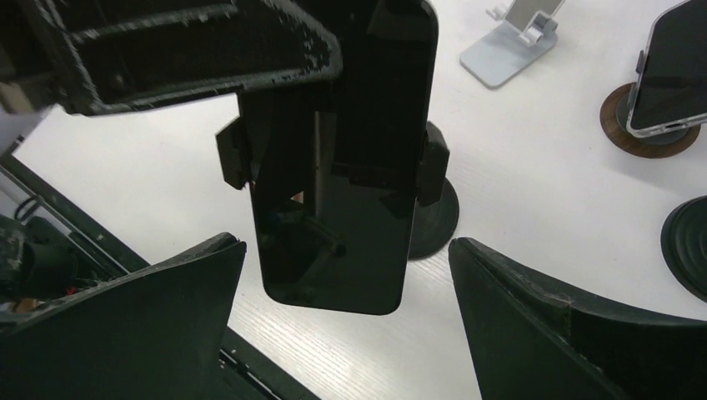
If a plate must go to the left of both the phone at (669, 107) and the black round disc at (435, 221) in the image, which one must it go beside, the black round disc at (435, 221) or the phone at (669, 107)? the black round disc
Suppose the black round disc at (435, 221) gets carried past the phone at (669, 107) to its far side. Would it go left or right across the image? right
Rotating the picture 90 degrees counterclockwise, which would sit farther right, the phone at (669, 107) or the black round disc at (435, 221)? the black round disc
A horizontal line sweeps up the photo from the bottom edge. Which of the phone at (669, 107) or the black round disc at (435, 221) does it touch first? the black round disc
